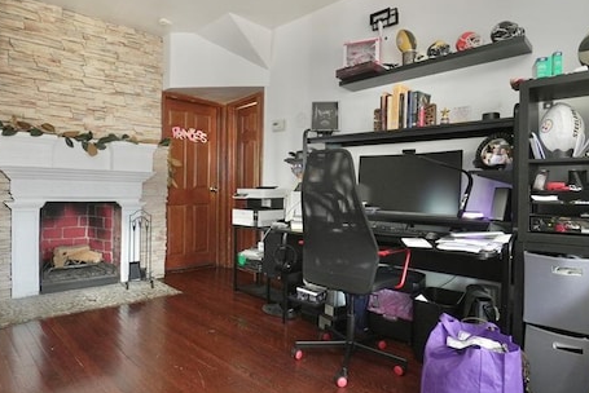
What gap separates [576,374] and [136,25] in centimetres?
430

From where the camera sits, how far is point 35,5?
3.16m

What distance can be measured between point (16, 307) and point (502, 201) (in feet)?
11.7

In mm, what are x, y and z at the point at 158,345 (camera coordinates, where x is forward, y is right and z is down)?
(2255, -849, 928)

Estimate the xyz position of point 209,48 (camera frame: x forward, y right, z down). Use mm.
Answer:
(4073, -954, -1631)

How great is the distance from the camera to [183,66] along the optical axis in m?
4.01

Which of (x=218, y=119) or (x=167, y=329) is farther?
(x=218, y=119)

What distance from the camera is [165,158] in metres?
3.99

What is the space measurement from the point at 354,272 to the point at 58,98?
10.4ft

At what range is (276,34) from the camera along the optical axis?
157 inches

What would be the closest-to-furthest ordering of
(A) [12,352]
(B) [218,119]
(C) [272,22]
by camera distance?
(A) [12,352], (C) [272,22], (B) [218,119]

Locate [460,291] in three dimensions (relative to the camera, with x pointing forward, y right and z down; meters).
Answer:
(2.59, 1.05, 0.62)

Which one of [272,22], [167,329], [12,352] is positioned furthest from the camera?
[272,22]

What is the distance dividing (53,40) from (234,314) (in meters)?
3.00

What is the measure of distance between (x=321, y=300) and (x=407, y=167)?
1.12 metres

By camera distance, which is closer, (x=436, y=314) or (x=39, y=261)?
(x=436, y=314)

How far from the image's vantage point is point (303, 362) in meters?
2.16

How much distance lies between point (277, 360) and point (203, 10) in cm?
310

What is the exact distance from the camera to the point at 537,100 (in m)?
2.13

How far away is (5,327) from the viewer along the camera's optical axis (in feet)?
7.78

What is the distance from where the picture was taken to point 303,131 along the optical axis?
3700mm

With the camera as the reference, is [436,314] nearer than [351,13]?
Yes

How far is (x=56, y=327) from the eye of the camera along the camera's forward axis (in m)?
2.43
